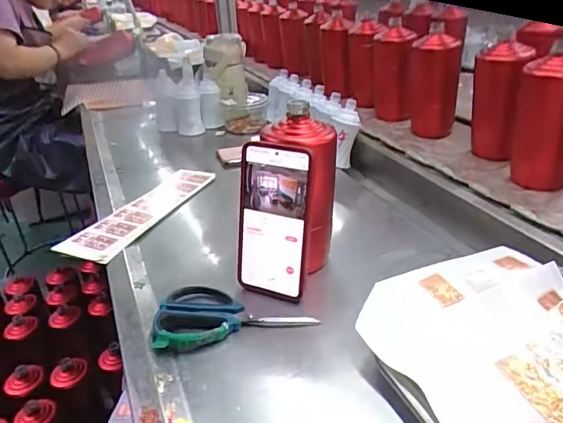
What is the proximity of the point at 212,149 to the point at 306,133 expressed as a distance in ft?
2.06

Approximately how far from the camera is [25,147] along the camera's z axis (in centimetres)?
134.6

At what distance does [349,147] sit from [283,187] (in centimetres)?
44.5

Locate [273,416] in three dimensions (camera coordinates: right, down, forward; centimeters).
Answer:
(-0.7, 17.0, 39.2)

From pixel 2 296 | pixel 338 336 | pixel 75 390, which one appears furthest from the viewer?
pixel 2 296

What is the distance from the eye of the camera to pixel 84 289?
1.24 m

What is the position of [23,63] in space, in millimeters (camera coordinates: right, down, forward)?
(-738, -423, 1349)

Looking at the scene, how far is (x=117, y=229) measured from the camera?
65.9 cm

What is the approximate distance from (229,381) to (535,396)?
0.26 metres

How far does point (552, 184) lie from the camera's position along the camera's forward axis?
69.5 cm

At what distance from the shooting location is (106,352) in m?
1.04

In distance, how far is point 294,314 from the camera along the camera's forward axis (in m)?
0.50

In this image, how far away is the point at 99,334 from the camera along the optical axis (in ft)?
3.71

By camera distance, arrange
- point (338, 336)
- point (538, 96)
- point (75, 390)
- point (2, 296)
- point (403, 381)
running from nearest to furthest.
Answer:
point (403, 381)
point (338, 336)
point (538, 96)
point (75, 390)
point (2, 296)

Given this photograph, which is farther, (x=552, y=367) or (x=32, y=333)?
(x=32, y=333)

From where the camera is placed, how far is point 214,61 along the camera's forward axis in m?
1.11

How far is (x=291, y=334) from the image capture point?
1.564 ft

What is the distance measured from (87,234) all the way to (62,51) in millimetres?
1145

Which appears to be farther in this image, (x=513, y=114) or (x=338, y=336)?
(x=513, y=114)

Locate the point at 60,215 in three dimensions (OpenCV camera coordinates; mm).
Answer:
(-838, 16, 1789)

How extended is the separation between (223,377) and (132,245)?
0.27 metres

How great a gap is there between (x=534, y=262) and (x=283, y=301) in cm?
28.3

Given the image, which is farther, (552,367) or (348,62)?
(348,62)
